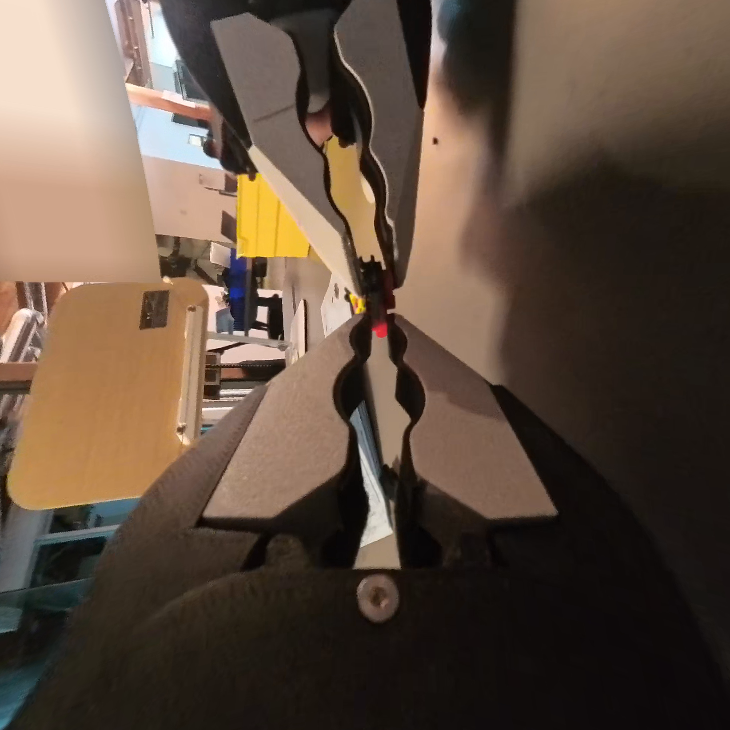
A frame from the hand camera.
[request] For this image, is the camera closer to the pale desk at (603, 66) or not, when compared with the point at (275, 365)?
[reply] Yes
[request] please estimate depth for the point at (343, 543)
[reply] Approximately 25.7 cm
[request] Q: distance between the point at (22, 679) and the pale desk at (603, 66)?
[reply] Approximately 571.4 cm
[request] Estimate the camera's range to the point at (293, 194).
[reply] Approximately 12.9 cm
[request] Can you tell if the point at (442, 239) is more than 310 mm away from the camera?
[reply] No
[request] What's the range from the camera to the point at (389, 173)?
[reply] Approximately 12.8 cm
